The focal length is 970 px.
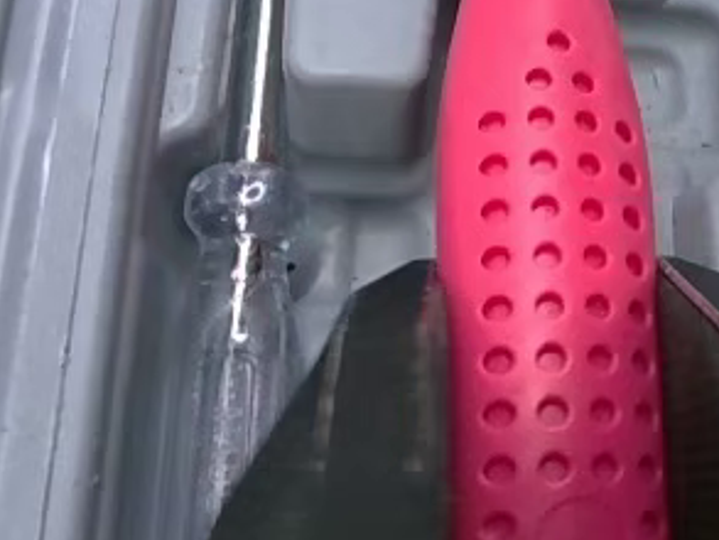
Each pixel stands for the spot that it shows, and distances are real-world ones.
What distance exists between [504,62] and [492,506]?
0.150ft

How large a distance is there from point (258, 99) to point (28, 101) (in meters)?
0.023

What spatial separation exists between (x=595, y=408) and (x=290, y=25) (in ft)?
0.176

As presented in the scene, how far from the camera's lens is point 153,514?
0.094 m

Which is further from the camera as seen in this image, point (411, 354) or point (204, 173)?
point (204, 173)

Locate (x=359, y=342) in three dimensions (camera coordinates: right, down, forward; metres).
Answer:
(0.000, 0.006, 0.078)

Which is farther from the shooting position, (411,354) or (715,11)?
(715,11)

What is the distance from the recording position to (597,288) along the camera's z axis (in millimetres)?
87

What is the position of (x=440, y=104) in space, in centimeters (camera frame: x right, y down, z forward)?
(0.9, -1.8, 10.6)

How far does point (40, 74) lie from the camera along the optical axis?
0.104 m

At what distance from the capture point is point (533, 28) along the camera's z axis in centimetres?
10.0

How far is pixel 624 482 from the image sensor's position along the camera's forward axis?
0.081 m

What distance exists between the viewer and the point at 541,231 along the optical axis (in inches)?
3.50

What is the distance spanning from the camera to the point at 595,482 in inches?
3.16

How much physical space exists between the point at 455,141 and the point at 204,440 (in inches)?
1.52

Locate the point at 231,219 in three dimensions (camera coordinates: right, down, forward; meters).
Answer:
(-0.013, -0.005, 0.101)

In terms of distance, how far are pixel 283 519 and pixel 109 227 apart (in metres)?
0.046

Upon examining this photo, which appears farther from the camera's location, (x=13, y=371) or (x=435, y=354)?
(x=13, y=371)

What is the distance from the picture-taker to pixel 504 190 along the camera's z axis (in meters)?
0.092

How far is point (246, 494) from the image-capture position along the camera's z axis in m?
0.066

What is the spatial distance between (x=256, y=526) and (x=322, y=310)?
1.74 inches
